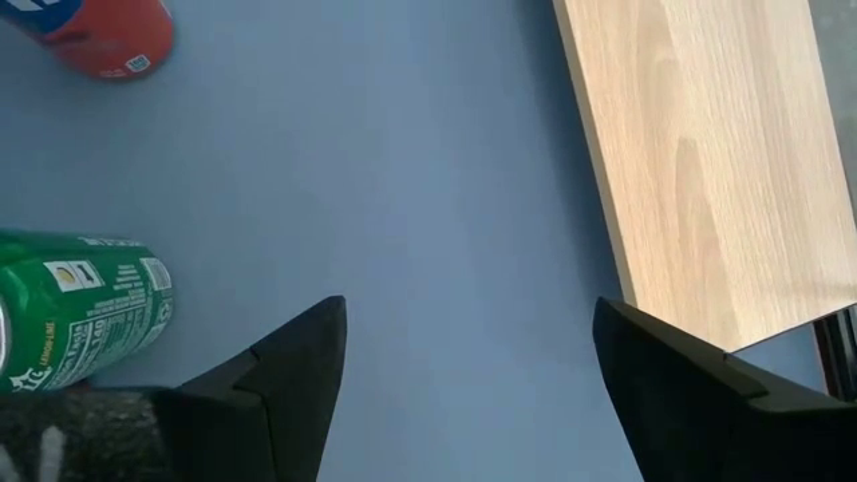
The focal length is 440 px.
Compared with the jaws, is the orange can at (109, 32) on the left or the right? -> left
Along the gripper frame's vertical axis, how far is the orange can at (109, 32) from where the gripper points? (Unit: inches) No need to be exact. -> up: 3
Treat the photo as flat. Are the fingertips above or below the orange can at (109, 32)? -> below
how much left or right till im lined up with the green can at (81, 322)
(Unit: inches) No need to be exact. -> left: 5
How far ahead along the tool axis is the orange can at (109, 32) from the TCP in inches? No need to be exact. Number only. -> 5
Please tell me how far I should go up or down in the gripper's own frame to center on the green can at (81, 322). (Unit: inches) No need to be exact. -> down: 1
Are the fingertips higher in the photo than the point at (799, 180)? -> no
